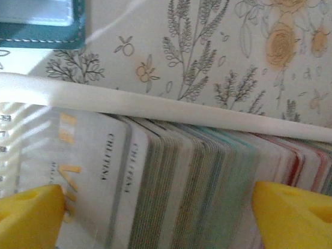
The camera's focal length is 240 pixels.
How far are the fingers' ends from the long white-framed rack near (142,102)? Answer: 3.9 cm
